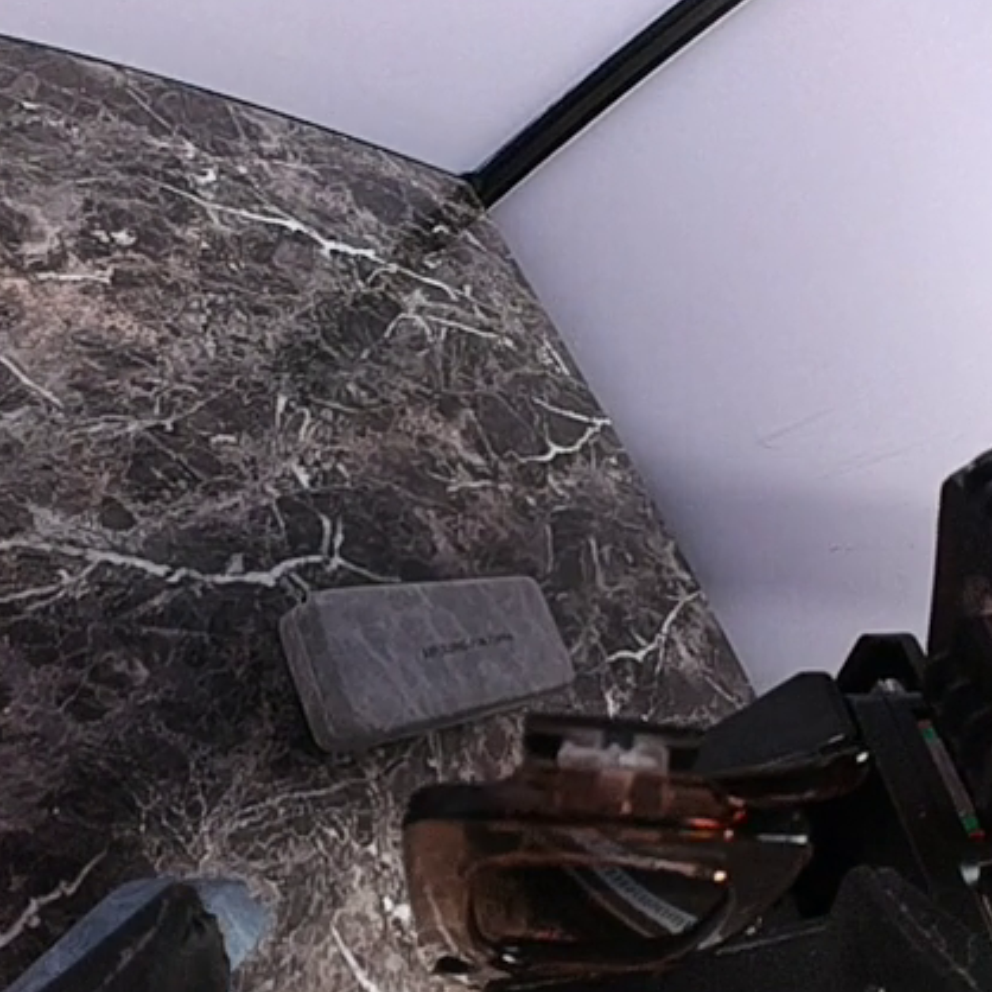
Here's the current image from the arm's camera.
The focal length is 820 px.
What is the distance that the fingertips are from the grey case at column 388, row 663? Tell me briefly.
Around 25.2 centimetres to the grey case.

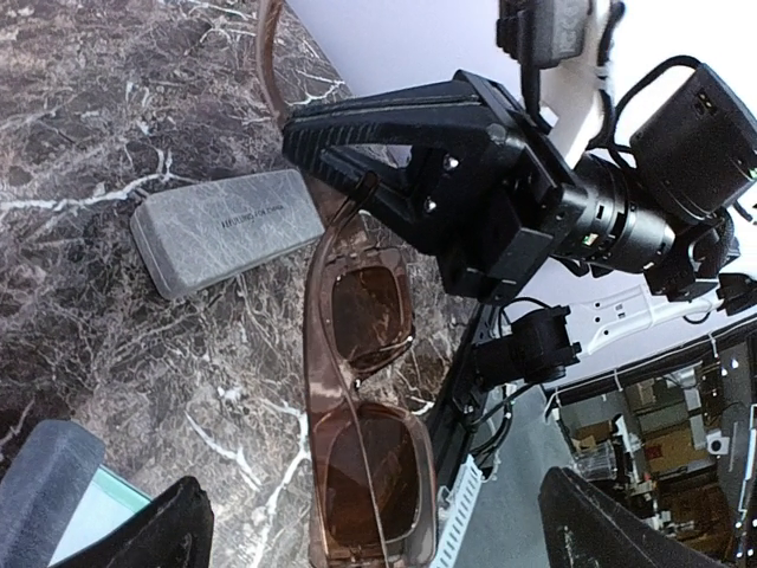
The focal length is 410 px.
What is the distance that the fingertips are from the grey case at column 204, row 233? Tell me briefly.
Around 20.8 centimetres to the grey case at column 204, row 233.

